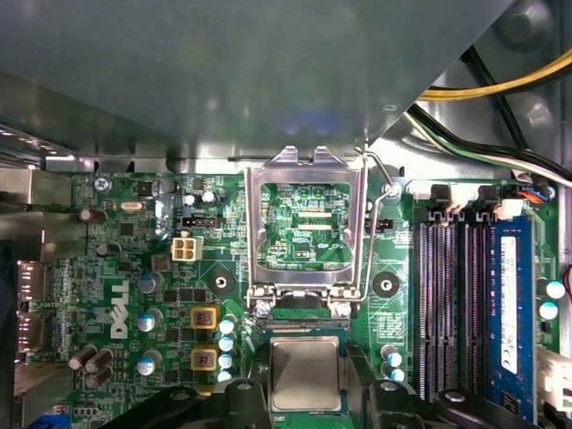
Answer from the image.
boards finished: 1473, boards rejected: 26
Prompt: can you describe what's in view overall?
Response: it's the inside of a computer, with a green dell motherboard below a big grey metal panel. there's an open metal frame in the middle, a square silver chip near the bottom by the black gripper, and a blue memory stick on the right. some wires run along the upper right.

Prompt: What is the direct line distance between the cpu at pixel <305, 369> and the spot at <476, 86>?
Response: 15.8 centimeters.

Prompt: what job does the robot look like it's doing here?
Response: installing or removing a cpu

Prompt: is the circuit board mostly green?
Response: yes, the board is mostly green.

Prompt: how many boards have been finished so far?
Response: 1473 boards have been finished.

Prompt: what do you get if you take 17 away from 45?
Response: 45 minus 17 is 28.

